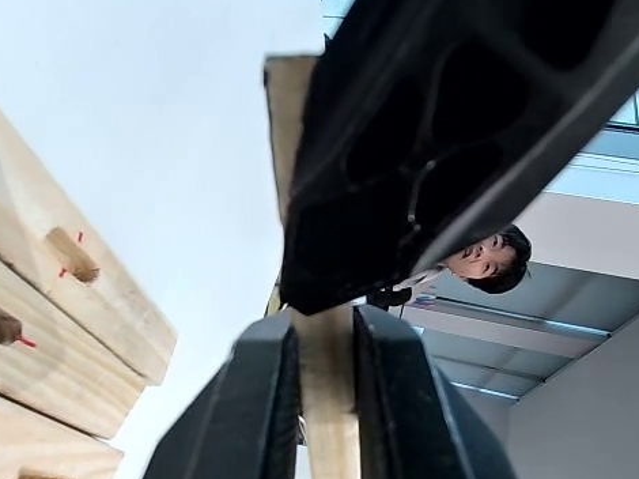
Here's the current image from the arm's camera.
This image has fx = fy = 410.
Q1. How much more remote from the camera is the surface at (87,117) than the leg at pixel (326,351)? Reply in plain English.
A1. Relative to the camera, the surface at (87,117) is deeper than the leg at pixel (326,351) by 0.115 m.

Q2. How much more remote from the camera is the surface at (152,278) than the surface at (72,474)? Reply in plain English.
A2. Relative to the camera, the surface at (152,278) is deeper than the surface at (72,474) by 0.083 m.

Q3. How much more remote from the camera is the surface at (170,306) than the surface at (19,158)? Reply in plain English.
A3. Relative to the camera, the surface at (170,306) is deeper than the surface at (19,158) by 0.142 m.

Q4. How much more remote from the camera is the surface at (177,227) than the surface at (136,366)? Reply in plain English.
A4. Relative to the camera, the surface at (177,227) is deeper than the surface at (136,366) by 0.064 m.

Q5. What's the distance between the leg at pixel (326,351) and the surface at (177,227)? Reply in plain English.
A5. The Euclidean distance from the leg at pixel (326,351) to the surface at (177,227) measures 0.224 m.

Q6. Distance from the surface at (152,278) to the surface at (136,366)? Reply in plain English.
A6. Measured point to point, the surface at (136,366) and the surface at (152,278) are 0.062 m apart.

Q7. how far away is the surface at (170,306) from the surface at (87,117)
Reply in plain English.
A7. The direct distance between the surface at (87,117) and the surface at (170,306) works out to 0.136 m.

